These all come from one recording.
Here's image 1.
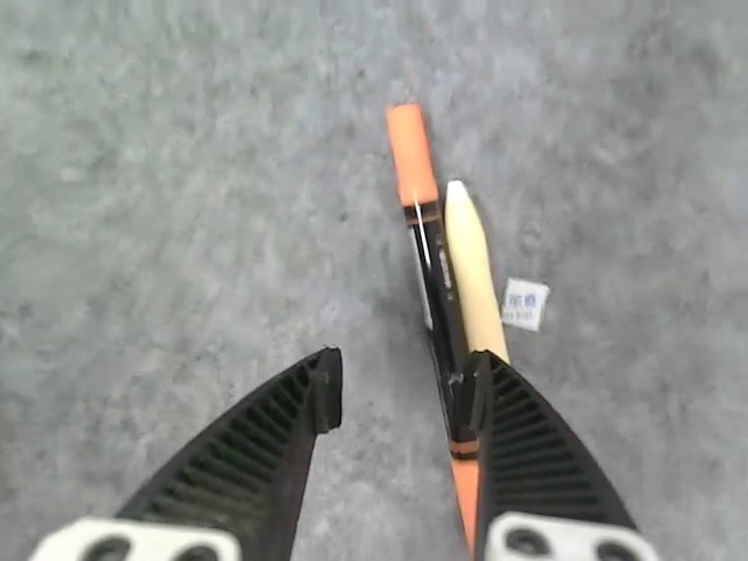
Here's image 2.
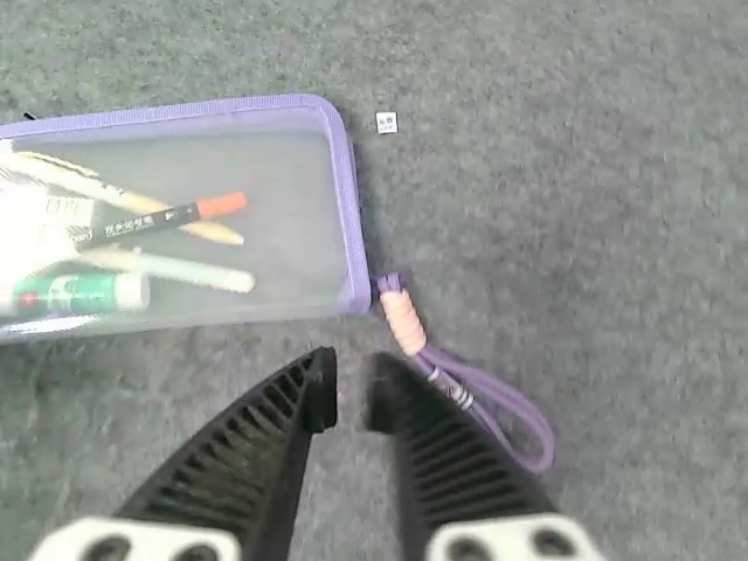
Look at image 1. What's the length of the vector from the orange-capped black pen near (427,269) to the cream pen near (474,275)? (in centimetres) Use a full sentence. The direct distance between the orange-capped black pen near (427,269) and the cream pen near (474,275) works out to 1.3 cm.
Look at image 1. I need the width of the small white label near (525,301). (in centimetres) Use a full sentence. The real width of the small white label near (525,301) is roughly 1.3 cm.
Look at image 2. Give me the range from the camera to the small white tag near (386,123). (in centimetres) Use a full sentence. In camera coordinates, the small white tag near (386,123) has a depth of 33.0 cm.
